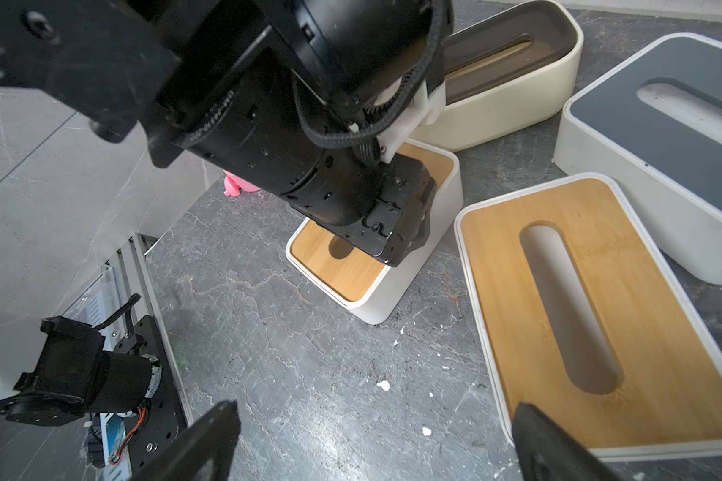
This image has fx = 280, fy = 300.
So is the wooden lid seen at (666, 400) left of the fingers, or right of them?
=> right
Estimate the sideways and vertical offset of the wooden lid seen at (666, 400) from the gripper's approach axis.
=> right: 162 mm / down: 54 mm
